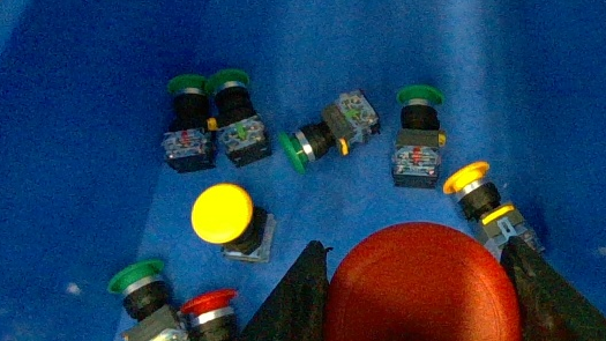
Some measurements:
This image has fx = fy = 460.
- the yellow button located at x=223, y=208 physical width (m): 0.038
